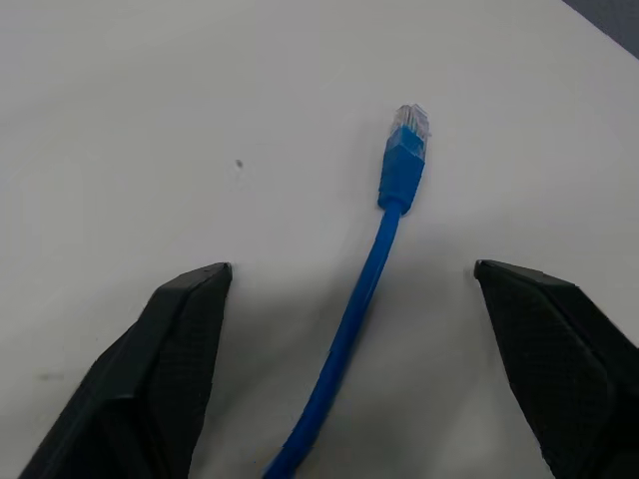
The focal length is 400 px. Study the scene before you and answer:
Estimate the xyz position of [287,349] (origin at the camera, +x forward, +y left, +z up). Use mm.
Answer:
(94, 7, -25)

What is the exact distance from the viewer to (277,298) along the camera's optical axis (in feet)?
0.328

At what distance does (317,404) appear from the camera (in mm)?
85

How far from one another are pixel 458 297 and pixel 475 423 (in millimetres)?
30

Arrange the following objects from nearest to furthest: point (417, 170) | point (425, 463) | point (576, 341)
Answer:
point (576, 341)
point (425, 463)
point (417, 170)

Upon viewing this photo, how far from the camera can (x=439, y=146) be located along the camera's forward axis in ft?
0.410

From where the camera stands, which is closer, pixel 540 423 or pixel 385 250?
pixel 540 423

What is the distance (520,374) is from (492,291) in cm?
1.8

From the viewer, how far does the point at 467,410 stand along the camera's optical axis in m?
0.090

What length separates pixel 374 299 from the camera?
0.100 meters

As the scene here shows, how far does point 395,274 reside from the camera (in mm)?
104

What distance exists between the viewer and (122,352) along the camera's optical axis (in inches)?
2.44

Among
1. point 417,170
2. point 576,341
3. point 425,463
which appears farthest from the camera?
point 417,170

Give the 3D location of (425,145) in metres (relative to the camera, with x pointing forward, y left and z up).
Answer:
(0.117, -0.033, 0.029)

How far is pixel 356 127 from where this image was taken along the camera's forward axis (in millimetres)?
127

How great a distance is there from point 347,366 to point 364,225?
0.039 m

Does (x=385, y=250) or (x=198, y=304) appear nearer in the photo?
(x=198, y=304)

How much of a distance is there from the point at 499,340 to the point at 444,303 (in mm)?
17

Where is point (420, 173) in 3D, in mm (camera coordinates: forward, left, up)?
(109, -29, 19)

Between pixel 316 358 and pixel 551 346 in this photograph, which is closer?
pixel 551 346

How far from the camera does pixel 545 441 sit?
2.86 inches

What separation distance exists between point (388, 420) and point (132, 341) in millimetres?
57

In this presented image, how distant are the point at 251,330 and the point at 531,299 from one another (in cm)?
6.2
